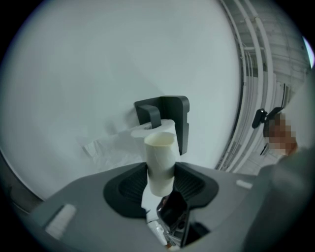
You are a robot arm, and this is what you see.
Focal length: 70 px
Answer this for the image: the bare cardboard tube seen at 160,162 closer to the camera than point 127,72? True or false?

true

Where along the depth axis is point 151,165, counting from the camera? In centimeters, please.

Estimated at 8.4 cm.

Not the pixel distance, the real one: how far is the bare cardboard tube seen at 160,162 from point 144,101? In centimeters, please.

14.0 cm or so.

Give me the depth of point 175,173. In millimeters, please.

Maybe 88 mm.

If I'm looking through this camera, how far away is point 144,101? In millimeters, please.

I'd say 171 mm.

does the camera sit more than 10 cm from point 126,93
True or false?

true

